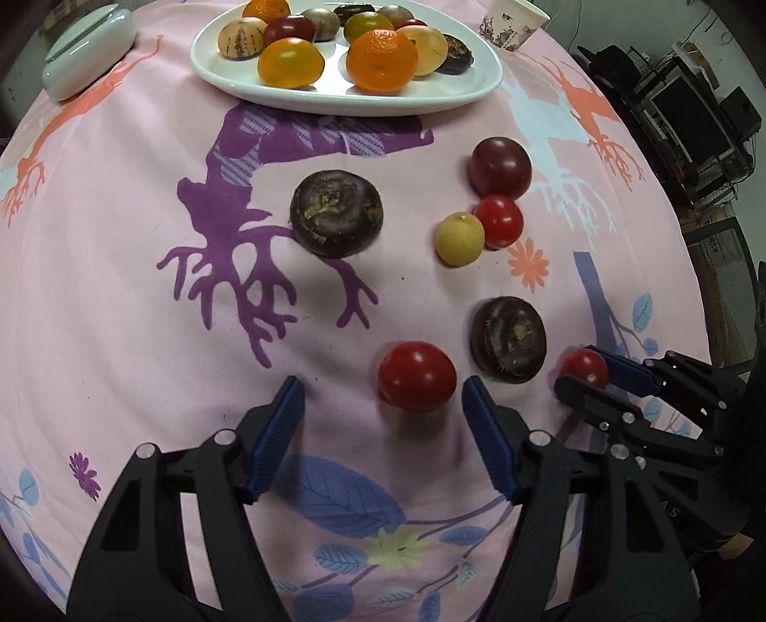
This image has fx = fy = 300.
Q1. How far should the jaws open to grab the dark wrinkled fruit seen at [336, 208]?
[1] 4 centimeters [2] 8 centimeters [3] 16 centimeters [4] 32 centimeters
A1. [1]

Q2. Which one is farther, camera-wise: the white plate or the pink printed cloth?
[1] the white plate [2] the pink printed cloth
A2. [1]

